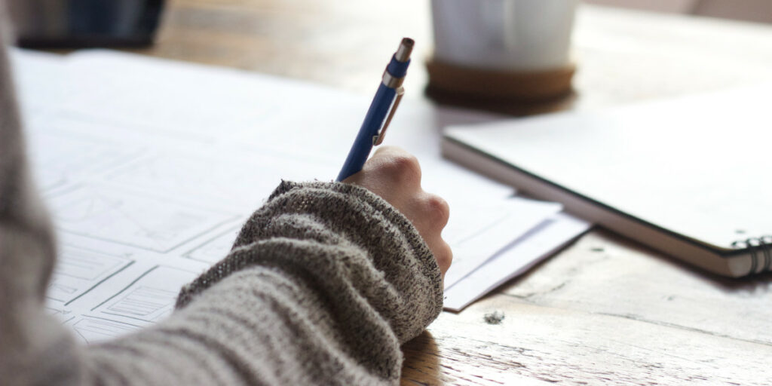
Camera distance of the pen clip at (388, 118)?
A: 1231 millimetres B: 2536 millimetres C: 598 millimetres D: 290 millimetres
C
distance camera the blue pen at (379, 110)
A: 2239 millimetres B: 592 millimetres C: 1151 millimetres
B
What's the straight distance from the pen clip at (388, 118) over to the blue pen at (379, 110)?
9 millimetres
